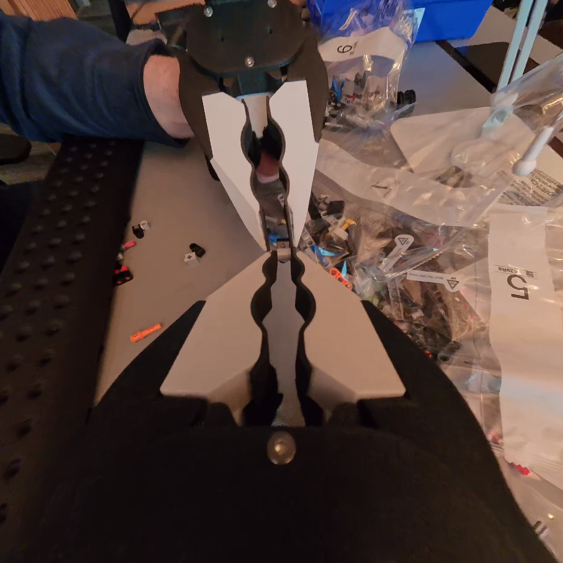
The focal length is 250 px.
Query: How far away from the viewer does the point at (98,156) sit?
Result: ~29.1 cm
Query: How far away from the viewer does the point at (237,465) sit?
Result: ~4.8 cm
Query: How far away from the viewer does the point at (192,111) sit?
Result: ~15.1 cm
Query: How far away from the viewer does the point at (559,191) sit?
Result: ~21.7 cm
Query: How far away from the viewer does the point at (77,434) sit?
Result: ~17.1 cm
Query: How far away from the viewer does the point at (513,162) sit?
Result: ~23.7 cm
